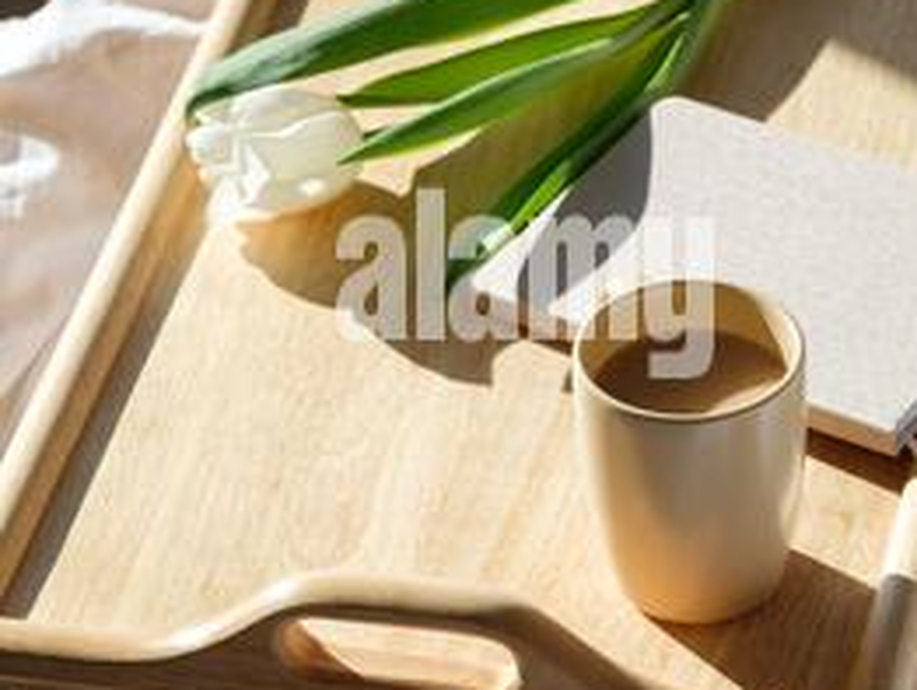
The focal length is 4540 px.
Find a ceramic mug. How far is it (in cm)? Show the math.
Location: (698, 457)
Edge pixels: (684, 281), (705, 621)
Apparent span = √((705 − 684)² + (621 − 281)²) = 341 px
Actual span ≈ 11.0 cm
Depth = focal length × actual span ÷ apparent span = 4540 × 11.0 ÷ 341 = 146.5 cm
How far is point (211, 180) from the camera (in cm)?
166.7
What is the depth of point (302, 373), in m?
1.60
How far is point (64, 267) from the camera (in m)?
1.88
